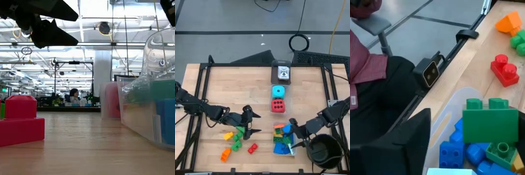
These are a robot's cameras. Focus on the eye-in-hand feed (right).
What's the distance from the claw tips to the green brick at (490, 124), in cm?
2.3 cm.

